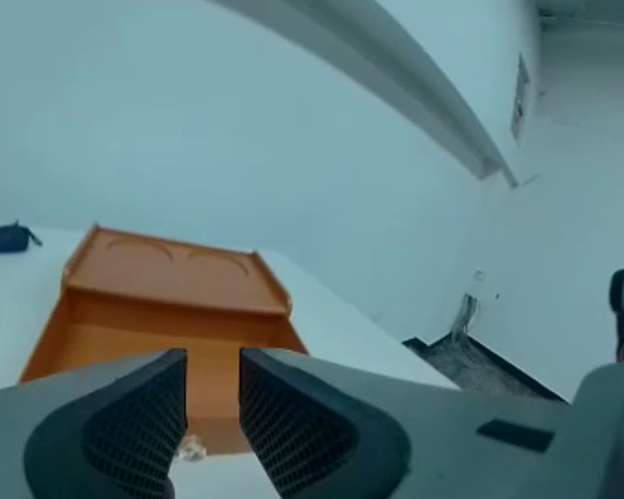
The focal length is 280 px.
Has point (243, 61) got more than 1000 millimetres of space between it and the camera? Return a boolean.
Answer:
False
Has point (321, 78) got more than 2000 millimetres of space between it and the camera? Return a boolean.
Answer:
False
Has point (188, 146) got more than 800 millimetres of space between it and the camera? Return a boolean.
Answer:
False
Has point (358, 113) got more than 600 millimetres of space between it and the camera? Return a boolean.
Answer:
True
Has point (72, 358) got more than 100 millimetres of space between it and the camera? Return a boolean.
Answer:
True
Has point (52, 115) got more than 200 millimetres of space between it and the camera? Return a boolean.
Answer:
True
